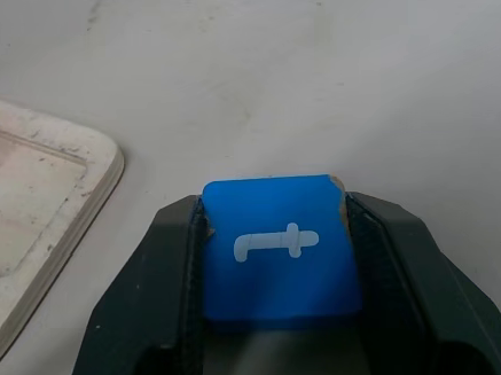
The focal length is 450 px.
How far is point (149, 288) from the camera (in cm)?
6.6
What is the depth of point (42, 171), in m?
0.11
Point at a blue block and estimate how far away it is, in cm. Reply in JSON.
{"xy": [278, 255], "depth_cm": 8.7}
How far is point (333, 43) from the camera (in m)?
0.14
